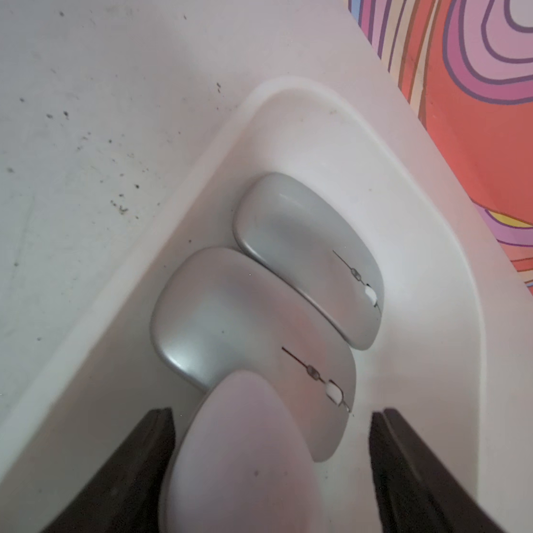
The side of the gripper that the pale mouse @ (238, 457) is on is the left.
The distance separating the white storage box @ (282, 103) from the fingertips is 117 millimetres.
